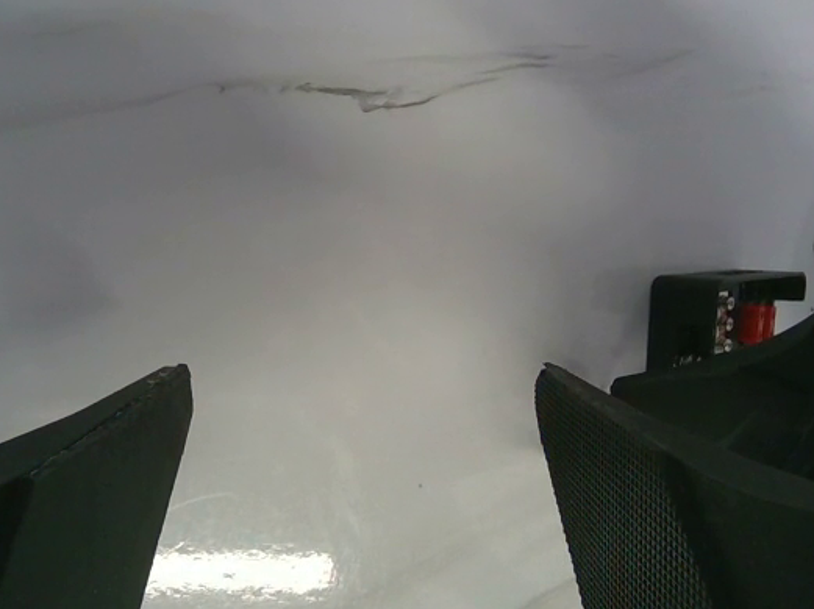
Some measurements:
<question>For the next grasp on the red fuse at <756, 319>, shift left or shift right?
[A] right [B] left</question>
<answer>A</answer>
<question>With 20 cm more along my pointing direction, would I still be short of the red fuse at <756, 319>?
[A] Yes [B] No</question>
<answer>B</answer>
